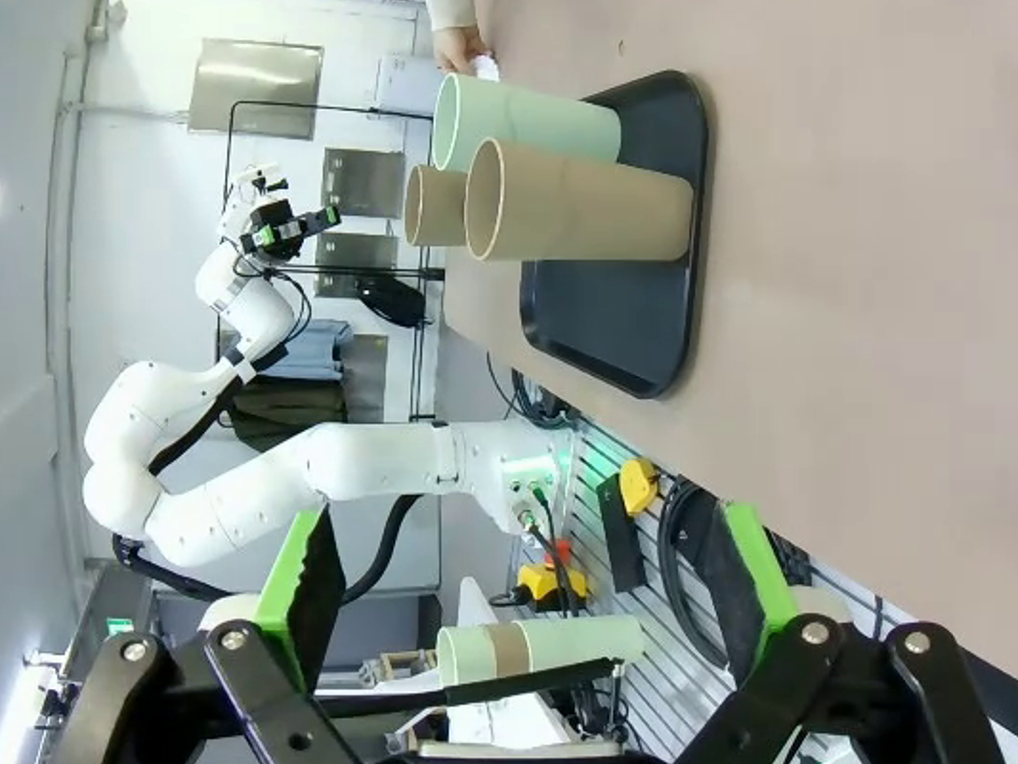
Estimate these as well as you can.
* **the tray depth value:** 61.3 cm.
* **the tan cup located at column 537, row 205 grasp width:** 6.9 cm.
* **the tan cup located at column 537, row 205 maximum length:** 16.7 cm.
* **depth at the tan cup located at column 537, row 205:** 44.0 cm.
